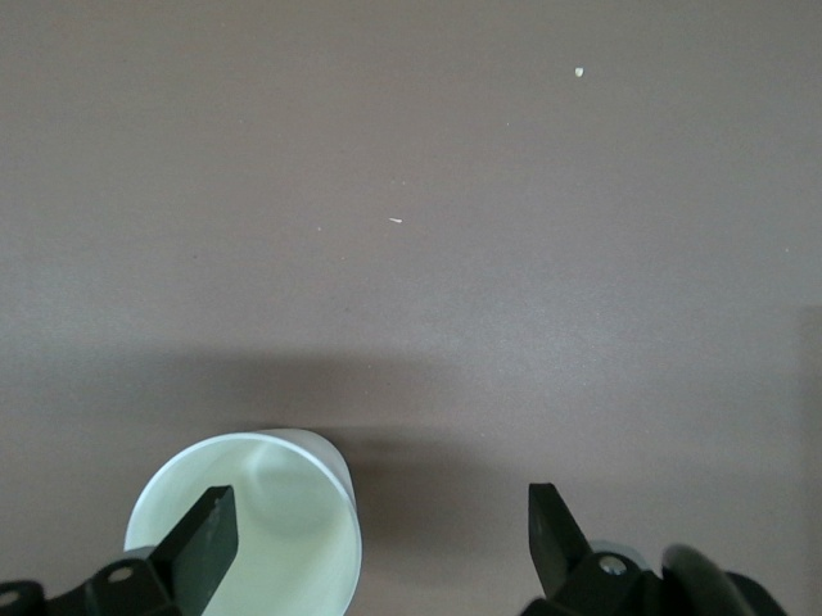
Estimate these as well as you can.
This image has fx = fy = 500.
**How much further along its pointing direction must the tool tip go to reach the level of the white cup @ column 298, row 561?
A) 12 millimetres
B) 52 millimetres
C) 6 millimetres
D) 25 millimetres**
B

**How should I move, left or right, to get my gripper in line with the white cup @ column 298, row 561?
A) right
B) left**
B

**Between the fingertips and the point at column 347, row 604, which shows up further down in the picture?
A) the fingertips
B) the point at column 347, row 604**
B

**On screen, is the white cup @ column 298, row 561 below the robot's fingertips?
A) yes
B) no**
A

